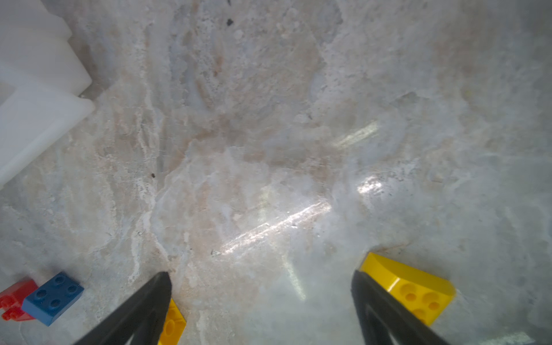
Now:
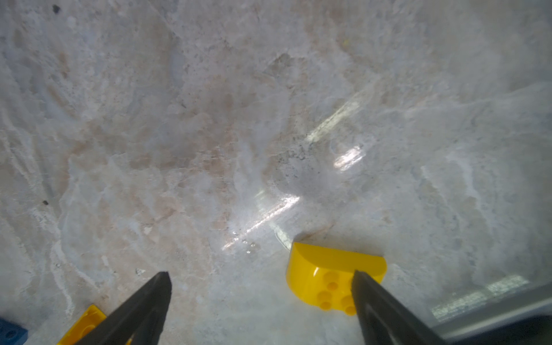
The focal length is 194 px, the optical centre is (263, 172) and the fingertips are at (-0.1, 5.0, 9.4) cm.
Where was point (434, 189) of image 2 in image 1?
[512, 228]
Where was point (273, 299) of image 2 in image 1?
[332, 301]
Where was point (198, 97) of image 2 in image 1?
[326, 112]
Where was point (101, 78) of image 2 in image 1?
[246, 82]
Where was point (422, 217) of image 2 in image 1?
[495, 251]
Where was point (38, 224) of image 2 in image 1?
[137, 193]
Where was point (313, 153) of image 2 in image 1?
[412, 177]
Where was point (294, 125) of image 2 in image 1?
[402, 151]
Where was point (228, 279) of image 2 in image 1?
[295, 275]
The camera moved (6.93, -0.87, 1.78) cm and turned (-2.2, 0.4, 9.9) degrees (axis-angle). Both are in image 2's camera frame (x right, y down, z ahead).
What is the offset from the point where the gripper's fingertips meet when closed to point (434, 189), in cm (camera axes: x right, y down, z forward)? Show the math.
Same point in image 1: (512, 228)
Lens distortion: small
Corrected for the turn = (512, 228) rotated by (2.2, -0.4, -9.9) degrees = (512, 177)
Disparity in x = 512 - 434 = 78 px
Pixels from centre = 512 - 263 = 249 px
Depth = (focal length * move right - pixels from centre * move ahead) / disparity = (194 * 6.93 - 249 * 1.78) / 78 = (1344.42 - 443.22) / 78 = 901.2 / 78 = 11.6 cm
Right of the camera = (x - centre x) * depth / focal length = (434 - 263) * 11.6 / 194 = 10.2 cm
Down from the camera = (y - centre y) * depth / focal length = (189 - 172) * 11.6 / 194 = 1.0 cm
From the fingertips = (right, down, depth) - fingertips = (10.2, 1.0, 11.6) - (-0.1, 5.0, 9.4) = (10.3, -4.0, 2.2) cm
Between the fingers? no
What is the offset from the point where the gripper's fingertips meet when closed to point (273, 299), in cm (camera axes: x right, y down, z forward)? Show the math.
Same point in image 1: (332, 301)
Lens distortion: small
Corrected for the turn = (332, 301) rotated by (2.2, -0.4, -9.9) degrees = (349, 277)
Disparity in x = 349 - 273 = 76 px
Pixels from centre = 349 - 263 = 86 px
Depth = (focal length * move right - pixels from centre * move ahead) / disparity = (194 * 6.93 - 86 * 1.78) / 76 = (1344.42 - 153.08) / 76 = 1191.34 / 76 = 15.7 cm
Right of the camera ~ 0.8 cm
Down from the camera ~ 9.6 cm
From the fingertips = (right, down, depth) - fingertips = (0.8, 9.6, 15.7) - (-0.1, 5.0, 9.4) = (0.9, 4.6, 6.3) cm
Between the fingers? no
